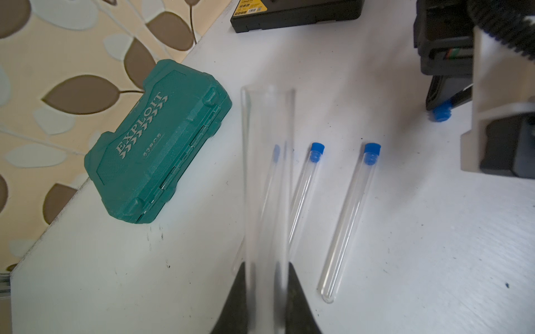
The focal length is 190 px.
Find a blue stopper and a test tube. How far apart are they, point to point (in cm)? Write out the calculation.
Blue stopper: pixel (443, 110), depth ≈ 19.4 cm
Test tube: pixel (352, 210), depth ≈ 20.1 cm
Gap in the image plane ≈ 13.5 cm
Depth gap = 20.1 - 19.4 = 0.7 cm
Distance = sqrt(gap in the image plane^2 + depth gap^2) = sqrt(13.5^2 + 0.7^2) = 13.5 cm
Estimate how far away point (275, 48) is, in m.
0.333
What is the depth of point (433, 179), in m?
0.185
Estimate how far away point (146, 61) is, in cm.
41.1
